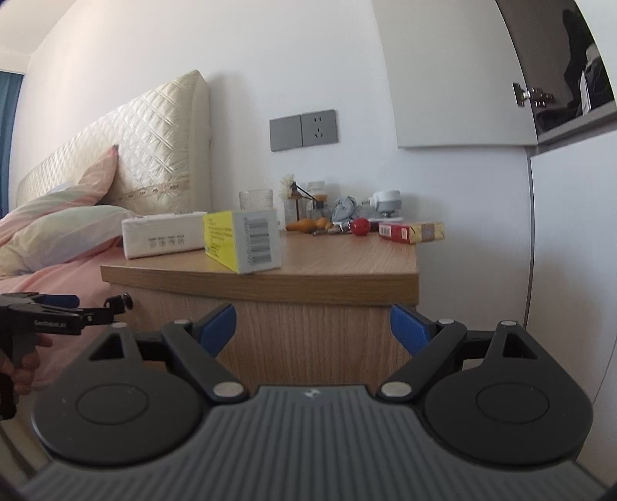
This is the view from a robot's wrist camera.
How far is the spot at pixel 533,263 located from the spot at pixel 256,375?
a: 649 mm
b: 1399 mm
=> a
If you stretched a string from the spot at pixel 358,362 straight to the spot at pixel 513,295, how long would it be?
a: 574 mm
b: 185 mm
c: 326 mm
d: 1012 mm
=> a
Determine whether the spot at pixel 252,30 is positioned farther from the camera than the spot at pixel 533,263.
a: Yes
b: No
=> a
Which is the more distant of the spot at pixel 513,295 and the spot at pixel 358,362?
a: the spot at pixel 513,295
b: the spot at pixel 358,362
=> a
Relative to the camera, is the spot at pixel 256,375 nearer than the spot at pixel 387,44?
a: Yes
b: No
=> a
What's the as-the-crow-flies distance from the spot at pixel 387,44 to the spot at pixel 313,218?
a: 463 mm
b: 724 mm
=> a
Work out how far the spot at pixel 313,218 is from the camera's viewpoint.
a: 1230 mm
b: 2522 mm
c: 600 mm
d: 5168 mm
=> c
